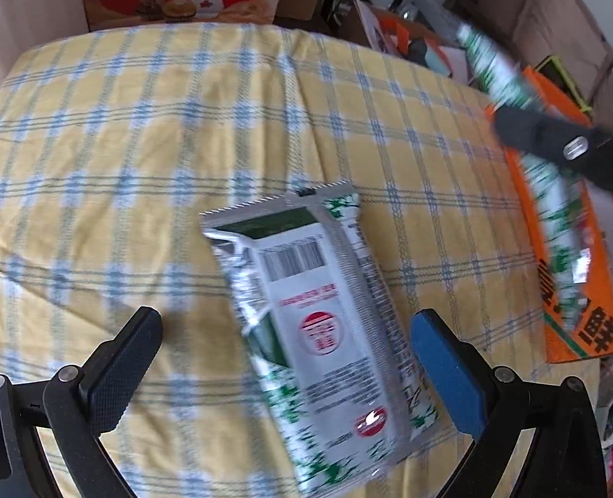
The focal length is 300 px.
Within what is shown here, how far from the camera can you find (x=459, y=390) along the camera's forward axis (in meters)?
0.07

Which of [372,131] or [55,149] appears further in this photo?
[372,131]

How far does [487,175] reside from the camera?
0.20 meters

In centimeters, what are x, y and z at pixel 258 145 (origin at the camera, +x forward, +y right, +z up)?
(14.5, -2.4, 5.3)

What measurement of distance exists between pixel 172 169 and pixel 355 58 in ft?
0.53

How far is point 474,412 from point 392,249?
100mm

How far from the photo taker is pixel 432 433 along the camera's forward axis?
0.12m

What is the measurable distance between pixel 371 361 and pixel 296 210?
0.07 meters

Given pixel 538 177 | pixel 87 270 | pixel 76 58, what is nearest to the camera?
pixel 538 177

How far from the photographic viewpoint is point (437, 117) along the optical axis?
7.97 inches

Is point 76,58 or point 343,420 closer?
point 343,420

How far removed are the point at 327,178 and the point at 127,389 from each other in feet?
0.43

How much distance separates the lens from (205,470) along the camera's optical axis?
0.09 meters

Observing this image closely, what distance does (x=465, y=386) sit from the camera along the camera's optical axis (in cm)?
7.0

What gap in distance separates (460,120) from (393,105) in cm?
7.5

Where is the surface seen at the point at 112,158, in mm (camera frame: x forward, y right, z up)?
(121, -96, 44)

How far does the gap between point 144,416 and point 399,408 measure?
0.353ft

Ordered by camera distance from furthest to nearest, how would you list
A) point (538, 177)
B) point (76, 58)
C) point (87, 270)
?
point (76, 58), point (87, 270), point (538, 177)

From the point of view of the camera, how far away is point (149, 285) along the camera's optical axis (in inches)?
4.39

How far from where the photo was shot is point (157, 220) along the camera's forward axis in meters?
0.12

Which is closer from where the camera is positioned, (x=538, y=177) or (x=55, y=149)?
(x=538, y=177)

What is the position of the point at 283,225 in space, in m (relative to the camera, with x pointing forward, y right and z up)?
(0.128, -0.010, 0.010)

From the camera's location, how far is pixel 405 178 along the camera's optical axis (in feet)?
0.56
